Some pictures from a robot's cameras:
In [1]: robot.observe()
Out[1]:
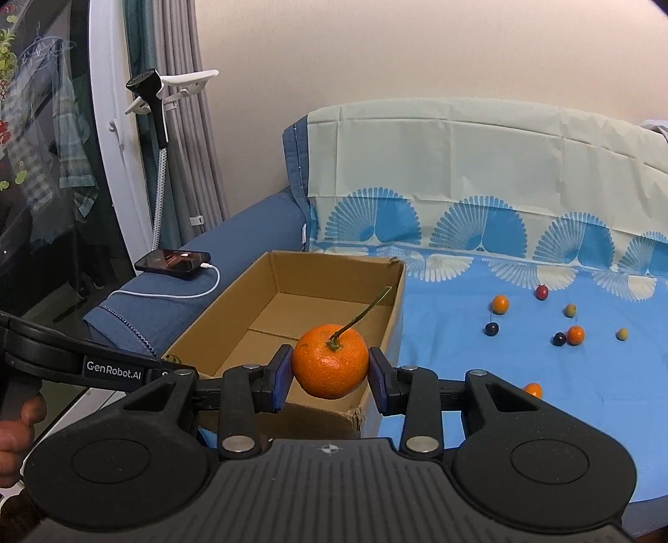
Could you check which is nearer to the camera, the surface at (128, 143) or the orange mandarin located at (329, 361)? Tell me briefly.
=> The orange mandarin located at (329, 361), I think.
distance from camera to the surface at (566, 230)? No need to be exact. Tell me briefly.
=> Its depth is about 65 centimetres.
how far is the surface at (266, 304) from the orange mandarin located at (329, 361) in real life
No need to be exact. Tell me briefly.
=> Around 53 centimetres.
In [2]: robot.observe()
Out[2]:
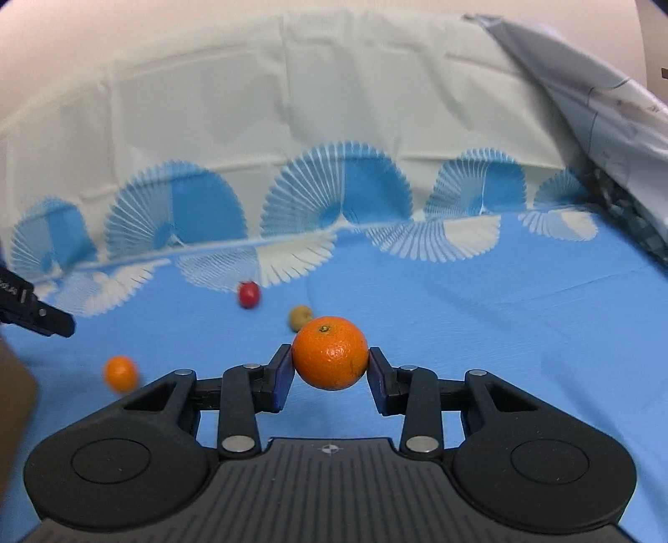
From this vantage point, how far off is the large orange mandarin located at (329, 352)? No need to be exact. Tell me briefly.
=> Looks like 12 centimetres.
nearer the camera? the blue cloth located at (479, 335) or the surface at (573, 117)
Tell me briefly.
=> the blue cloth located at (479, 335)
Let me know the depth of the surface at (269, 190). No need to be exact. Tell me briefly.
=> Roughly 49 centimetres from the viewpoint.
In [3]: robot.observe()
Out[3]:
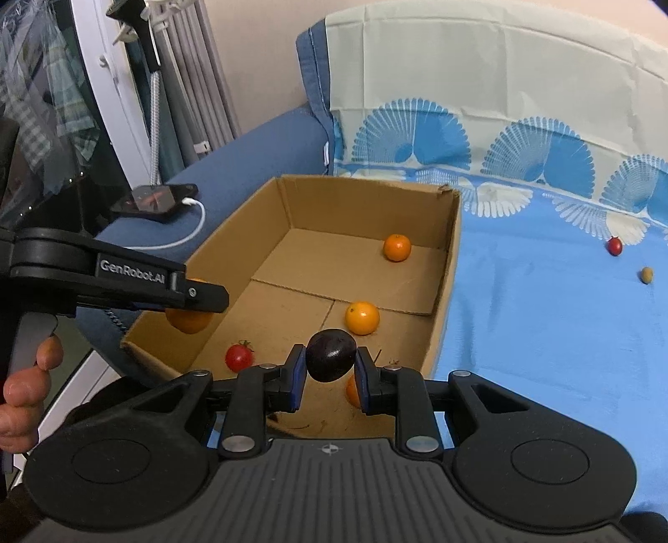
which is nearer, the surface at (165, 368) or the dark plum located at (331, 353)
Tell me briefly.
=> The nearer one is the dark plum located at (331, 353).
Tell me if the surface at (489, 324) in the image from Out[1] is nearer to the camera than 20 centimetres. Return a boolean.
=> False
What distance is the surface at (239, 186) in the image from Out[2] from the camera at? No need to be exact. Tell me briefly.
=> 48 centimetres or so.
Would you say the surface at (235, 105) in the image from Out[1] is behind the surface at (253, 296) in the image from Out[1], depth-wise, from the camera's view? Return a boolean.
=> True
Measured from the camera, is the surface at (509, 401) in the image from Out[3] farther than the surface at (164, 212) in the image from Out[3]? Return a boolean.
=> False
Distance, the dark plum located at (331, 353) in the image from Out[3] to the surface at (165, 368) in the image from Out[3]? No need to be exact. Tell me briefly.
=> Roughly 18 centimetres.
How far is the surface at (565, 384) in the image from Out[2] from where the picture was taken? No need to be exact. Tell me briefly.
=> Roughly 23 centimetres.
